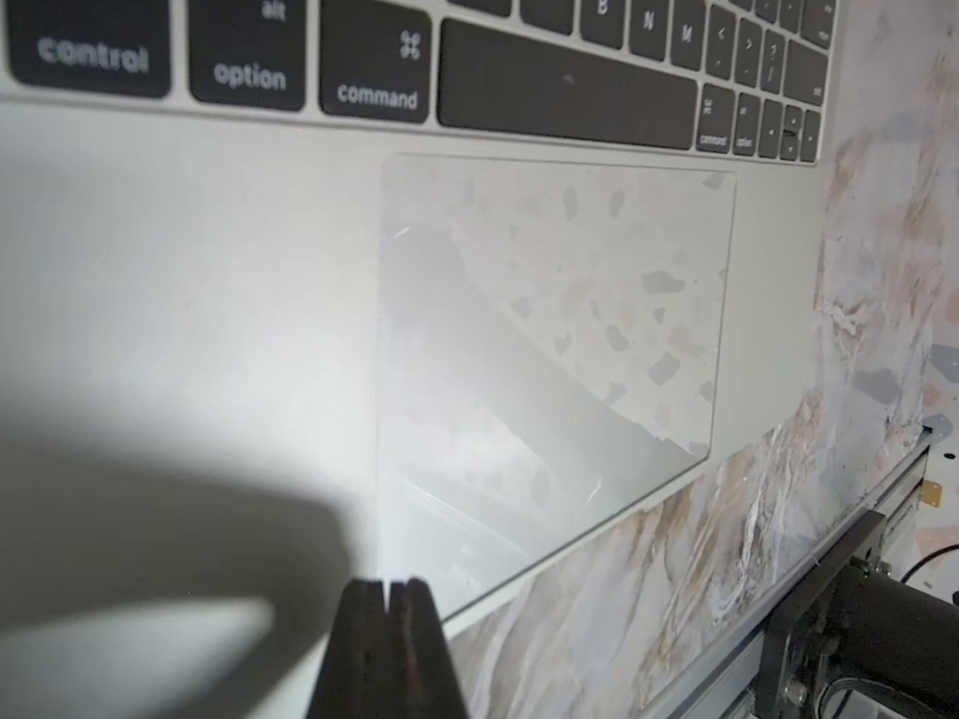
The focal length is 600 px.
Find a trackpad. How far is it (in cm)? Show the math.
Position in the image: (548, 319)
Opposite edges: (534, 566), (560, 164)
Span in the image = sqrt((560 - 534)^2 + (566 - 164)^2) = 403 px
True span: about 8.7 cm
Distance from the camera = focal length * true span / span in the image = 600 * 8.7 / 403 = 13.0 cm
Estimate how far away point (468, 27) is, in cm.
10.2
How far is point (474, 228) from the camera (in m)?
0.11
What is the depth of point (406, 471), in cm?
10.9
